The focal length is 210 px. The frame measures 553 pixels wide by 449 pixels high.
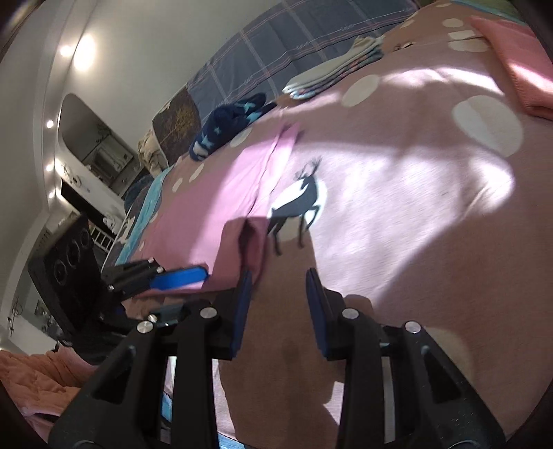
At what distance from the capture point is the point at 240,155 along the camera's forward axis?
400mm

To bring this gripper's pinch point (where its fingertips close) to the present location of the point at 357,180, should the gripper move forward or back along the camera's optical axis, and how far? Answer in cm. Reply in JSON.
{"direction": "forward", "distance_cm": 3.6}

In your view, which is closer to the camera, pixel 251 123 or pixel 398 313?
pixel 398 313

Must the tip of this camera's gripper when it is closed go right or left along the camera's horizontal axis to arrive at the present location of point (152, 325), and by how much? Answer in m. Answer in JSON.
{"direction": "left", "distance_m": 0.050}

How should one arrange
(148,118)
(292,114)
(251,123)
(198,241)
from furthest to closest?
(148,118) > (251,123) > (292,114) > (198,241)

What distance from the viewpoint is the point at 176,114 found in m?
1.265

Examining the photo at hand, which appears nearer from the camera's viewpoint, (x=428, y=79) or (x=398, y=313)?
(x=398, y=313)

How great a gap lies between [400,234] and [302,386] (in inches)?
4.34

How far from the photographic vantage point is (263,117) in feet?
1.593

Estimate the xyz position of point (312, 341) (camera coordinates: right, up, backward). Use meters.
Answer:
(0.022, -0.075, -0.114)

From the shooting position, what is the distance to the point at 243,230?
21.6cm

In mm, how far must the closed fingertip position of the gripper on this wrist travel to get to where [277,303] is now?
34

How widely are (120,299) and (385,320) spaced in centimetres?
22.1

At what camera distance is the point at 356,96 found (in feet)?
0.763

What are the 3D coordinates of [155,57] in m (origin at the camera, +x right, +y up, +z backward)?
(-0.913, 1.211, -1.034)

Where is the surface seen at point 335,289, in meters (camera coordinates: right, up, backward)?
(0.037, -0.045, -0.127)

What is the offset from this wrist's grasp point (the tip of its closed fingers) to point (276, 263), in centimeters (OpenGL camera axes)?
(-0.2, -0.1, -4.9)

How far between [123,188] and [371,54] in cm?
404.1

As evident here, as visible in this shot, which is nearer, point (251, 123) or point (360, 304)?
point (360, 304)

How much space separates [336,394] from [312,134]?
267 millimetres

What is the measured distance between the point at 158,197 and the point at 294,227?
91.7 cm

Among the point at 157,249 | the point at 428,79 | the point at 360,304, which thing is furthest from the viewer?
the point at 157,249

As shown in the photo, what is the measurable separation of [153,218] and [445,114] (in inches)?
37.67

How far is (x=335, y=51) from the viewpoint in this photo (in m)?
0.726

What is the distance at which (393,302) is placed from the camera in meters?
0.098

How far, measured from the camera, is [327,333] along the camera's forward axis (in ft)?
0.231

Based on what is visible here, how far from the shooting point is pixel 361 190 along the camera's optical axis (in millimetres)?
157
